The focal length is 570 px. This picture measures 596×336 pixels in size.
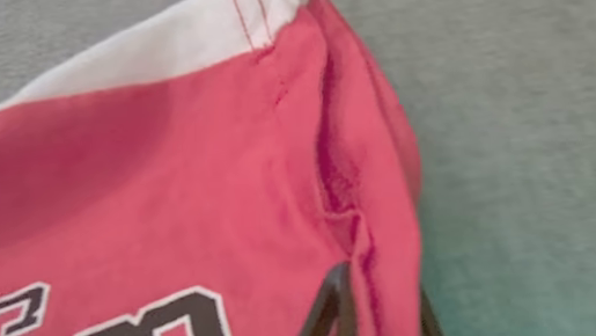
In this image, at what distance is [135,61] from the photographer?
14.0 centimetres

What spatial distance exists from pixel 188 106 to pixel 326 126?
0.123ft

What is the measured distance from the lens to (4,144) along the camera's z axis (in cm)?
13.4

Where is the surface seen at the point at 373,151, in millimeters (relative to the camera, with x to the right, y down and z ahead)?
(14, -3, 106)

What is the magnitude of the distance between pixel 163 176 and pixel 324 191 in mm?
40

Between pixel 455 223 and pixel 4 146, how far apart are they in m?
0.102

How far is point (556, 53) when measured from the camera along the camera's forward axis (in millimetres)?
148

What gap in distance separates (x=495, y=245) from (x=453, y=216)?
12 millimetres

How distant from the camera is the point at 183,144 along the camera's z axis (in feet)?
0.436

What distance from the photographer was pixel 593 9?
0.505ft

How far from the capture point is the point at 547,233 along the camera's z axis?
124mm

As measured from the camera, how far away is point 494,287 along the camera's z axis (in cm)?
12.0

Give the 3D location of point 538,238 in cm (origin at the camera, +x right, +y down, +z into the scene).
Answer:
(5.5, 1.6, 12.3)

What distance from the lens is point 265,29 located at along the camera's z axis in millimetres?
138

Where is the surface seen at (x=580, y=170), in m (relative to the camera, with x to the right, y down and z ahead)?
(0.067, 0.000, 0.130)

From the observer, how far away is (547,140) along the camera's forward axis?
13.5 cm

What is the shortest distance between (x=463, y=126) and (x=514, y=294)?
1.77 inches
